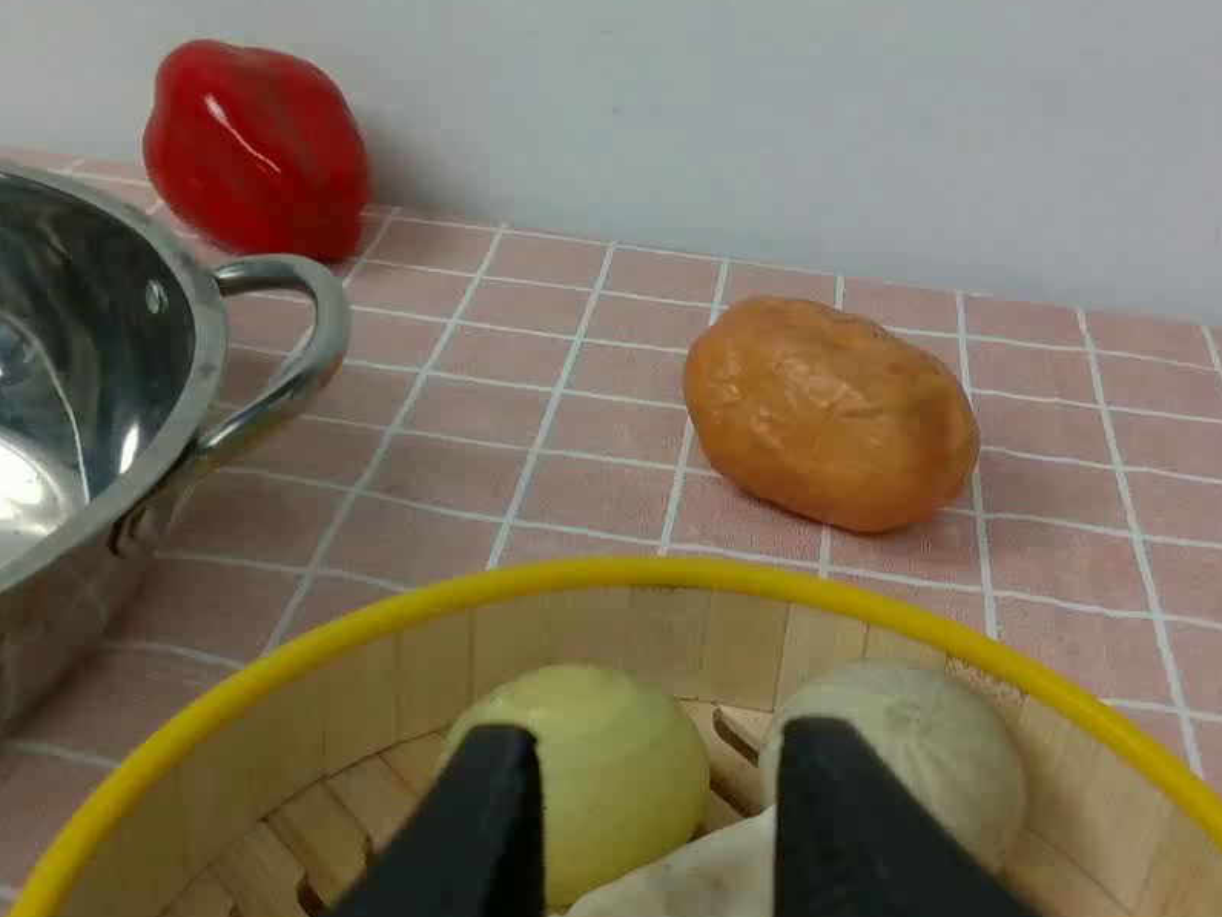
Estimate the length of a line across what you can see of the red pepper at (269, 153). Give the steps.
Physical span ≈ 8.6 cm
Endpoints: (145, 133), (368, 170)
Span in the image = √((368 − 145)² + (170 − 133)²) = 226 px
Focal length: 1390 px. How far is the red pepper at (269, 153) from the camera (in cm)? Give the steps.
Depth = focal length × physical span ÷ span in the image = 1390 × 8.6 ÷ 226 = 52.9 cm
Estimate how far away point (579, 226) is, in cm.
60.5
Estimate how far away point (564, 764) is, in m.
0.26
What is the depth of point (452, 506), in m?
0.42
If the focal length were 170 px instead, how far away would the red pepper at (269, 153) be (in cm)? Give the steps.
Depth = focal length × physical span ÷ span in the image = 170 × 8.6 ÷ 226 = 6.5 cm
